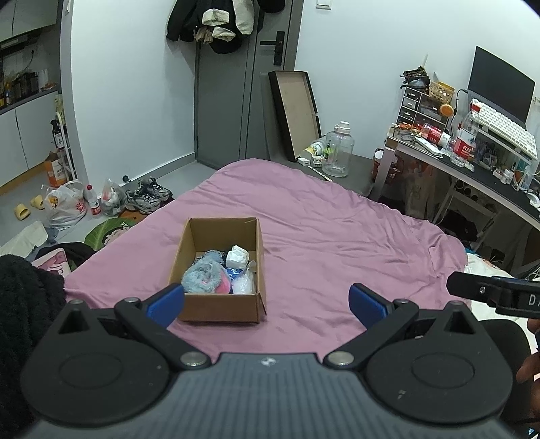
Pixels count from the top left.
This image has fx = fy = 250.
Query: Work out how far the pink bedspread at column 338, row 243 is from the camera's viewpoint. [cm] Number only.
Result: 62.7
